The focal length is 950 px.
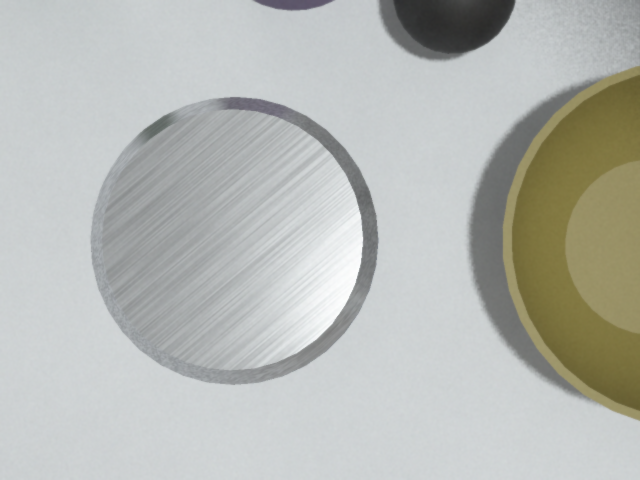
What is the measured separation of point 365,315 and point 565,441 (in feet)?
0.28

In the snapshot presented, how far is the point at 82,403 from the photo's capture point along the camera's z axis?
0.35 m

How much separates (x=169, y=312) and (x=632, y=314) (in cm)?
18.2

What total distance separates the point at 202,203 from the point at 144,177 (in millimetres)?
16

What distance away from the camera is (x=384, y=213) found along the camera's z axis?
34.9cm

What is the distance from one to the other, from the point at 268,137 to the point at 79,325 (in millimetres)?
144

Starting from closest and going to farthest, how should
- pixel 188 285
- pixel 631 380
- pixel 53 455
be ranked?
pixel 188 285 → pixel 631 380 → pixel 53 455

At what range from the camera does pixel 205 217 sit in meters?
0.24

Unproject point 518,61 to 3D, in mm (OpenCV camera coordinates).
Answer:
(73, -66, 351)

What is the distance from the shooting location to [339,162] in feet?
0.79

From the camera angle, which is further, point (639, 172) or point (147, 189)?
point (639, 172)

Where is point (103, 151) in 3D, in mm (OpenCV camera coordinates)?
(-80, -33, 352)

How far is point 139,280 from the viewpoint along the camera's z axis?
23.9 centimetres

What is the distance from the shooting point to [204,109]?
242 millimetres

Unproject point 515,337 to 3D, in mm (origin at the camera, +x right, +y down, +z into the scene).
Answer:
(71, 36, 346)

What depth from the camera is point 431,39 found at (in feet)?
1.06

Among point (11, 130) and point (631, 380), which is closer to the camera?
point (631, 380)

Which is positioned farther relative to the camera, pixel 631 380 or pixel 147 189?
pixel 631 380

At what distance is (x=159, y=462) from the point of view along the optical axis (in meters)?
0.35

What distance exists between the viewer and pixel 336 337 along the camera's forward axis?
241 mm

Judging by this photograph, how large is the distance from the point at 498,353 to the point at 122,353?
0.451 feet

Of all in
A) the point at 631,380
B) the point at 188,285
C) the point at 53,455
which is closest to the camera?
the point at 188,285
